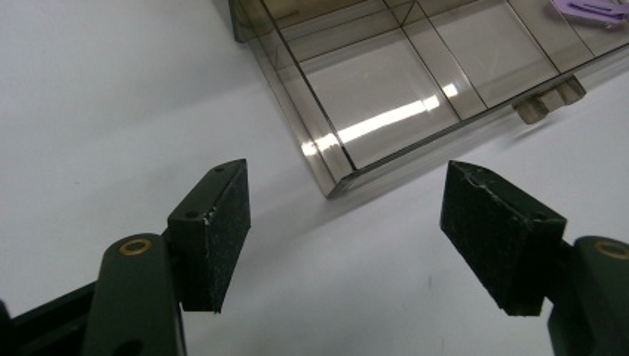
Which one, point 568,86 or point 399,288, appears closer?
point 399,288

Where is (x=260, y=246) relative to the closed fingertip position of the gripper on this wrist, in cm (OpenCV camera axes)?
(-3.1, 2.5, 1.7)

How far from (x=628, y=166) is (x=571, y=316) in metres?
0.152

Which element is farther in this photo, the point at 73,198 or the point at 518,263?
the point at 73,198

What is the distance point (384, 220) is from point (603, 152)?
0.123 meters

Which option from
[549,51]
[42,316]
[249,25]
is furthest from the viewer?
[549,51]

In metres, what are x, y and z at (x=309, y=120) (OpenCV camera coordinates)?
(-0.002, -0.026, 0.143)

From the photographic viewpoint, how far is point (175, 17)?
0.516 ft

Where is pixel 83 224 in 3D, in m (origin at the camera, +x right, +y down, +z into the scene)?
(-0.089, 0.018, 0.123)

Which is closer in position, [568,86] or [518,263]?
[518,263]

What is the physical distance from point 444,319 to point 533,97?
106mm

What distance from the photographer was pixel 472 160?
0.499ft

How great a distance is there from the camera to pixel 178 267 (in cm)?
6.8

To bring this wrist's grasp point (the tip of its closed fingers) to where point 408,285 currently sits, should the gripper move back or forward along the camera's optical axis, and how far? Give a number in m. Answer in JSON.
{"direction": "forward", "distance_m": 0.019}

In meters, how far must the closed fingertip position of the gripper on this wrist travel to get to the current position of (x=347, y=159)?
0.009

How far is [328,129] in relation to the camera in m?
0.122

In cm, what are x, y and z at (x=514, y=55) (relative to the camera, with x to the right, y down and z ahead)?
(10.9, -6.7, 17.5)

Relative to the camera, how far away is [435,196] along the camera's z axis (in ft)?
0.472

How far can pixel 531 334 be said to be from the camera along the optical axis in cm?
13.0

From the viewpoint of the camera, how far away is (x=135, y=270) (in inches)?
2.40

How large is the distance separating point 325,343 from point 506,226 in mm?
80

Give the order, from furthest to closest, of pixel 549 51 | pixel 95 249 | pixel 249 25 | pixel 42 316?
pixel 549 51, pixel 249 25, pixel 95 249, pixel 42 316

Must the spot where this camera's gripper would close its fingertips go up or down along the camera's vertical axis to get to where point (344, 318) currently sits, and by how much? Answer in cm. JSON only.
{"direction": "down", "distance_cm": 5.2}

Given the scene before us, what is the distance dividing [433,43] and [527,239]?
0.135 meters

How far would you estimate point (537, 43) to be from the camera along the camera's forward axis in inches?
7.09

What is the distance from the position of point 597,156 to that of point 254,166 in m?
0.170

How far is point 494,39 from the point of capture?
17.7 centimetres
